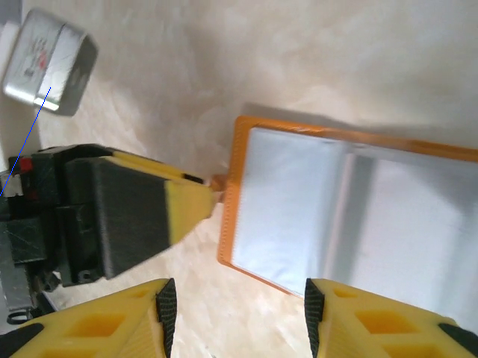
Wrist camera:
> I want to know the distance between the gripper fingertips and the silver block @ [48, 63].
approx. 0.13 m
